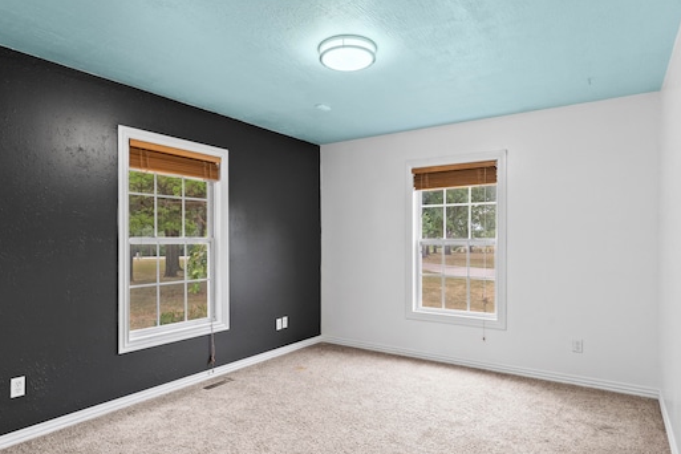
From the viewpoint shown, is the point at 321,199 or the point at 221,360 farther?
the point at 321,199

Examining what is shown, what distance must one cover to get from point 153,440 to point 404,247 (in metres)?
3.06

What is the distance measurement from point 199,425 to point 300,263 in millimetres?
2440

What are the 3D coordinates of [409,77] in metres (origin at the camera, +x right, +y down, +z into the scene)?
(0.52, -1.12, 3.36)

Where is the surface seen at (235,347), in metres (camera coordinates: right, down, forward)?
(-1.04, 1.19, 4.45)

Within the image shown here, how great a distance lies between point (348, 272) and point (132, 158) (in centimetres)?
276

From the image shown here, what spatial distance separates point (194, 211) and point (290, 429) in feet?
7.39

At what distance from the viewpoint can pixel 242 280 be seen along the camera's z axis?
4.55 m

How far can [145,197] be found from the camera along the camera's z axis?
12.5 feet

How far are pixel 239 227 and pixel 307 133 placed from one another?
1.35 meters

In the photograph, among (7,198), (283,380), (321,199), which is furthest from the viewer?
(321,199)

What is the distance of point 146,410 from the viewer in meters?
3.40

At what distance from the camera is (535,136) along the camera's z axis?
4.22m

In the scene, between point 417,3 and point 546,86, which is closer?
point 417,3

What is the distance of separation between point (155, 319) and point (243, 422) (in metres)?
1.29

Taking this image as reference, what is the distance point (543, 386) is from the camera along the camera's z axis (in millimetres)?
3915

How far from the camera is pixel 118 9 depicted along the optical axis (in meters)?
2.38

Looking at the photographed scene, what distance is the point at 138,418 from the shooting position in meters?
3.25

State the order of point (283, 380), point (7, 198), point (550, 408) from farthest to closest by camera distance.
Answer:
point (283, 380) → point (550, 408) → point (7, 198)

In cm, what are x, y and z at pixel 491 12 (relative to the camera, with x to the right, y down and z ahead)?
(81, -115, 241)

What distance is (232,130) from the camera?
4.47m

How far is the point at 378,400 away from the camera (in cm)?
361

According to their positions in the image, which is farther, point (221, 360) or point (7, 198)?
point (221, 360)
